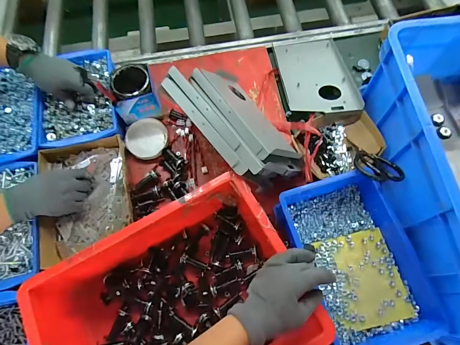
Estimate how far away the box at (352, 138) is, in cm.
65.3
